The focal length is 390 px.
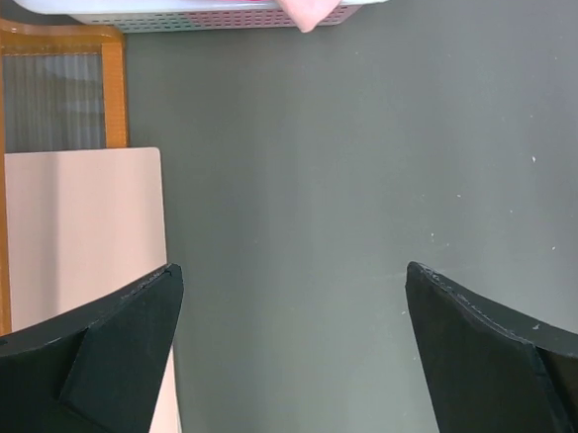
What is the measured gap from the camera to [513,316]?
91 mm

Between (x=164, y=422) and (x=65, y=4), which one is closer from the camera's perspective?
(x=65, y=4)

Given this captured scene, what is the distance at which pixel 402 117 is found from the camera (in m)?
0.442

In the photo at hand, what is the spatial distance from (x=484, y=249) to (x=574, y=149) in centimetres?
16.8

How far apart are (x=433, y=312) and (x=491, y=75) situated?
0.438m

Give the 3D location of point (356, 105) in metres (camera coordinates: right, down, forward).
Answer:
(0.077, -0.126, 0.439)

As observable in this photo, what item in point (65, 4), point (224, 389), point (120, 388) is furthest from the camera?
point (224, 389)

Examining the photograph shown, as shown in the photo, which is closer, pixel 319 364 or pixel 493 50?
pixel 319 364

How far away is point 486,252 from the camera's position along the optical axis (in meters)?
0.438

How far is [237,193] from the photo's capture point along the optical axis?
1.374 feet

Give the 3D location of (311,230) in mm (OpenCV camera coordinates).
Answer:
(24, 16, 423)

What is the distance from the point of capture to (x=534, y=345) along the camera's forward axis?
7.1 centimetres

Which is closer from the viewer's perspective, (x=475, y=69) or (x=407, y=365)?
(x=407, y=365)

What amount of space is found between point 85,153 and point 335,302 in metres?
0.296

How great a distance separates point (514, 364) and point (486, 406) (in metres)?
0.018

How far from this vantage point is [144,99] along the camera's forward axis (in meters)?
0.418

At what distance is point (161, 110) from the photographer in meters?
0.418

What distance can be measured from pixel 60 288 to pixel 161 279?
0.289 metres

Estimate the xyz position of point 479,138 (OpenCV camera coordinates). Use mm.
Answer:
(222, -90, 449)

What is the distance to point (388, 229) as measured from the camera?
1.412ft

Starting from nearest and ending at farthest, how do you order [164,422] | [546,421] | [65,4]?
[546,421], [65,4], [164,422]

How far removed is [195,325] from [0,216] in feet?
0.674

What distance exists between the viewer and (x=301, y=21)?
1.065ft
